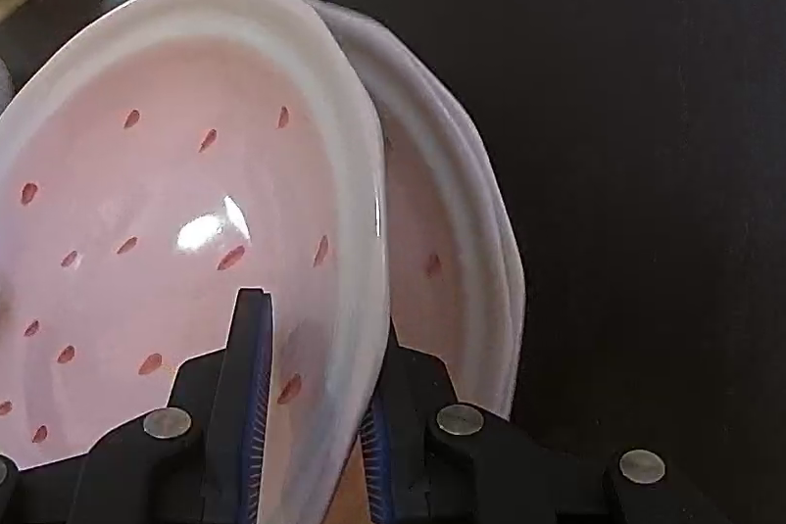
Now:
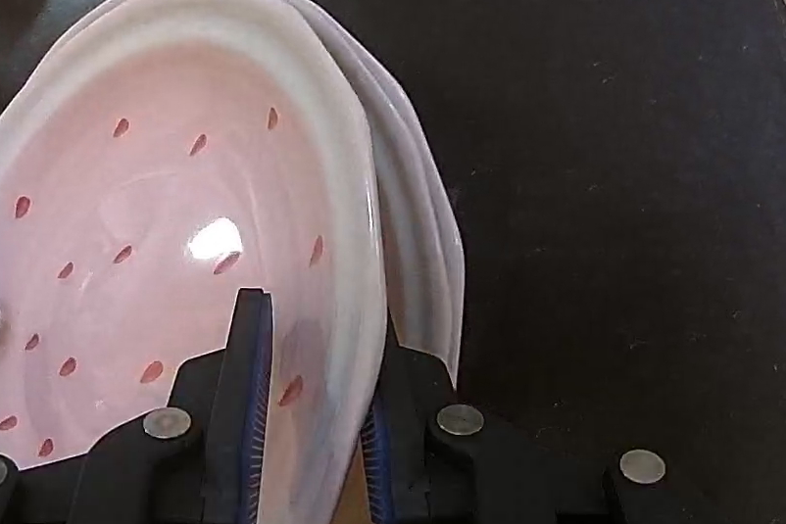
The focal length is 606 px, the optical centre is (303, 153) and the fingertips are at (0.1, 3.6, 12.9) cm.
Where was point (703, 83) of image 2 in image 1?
[748, 116]
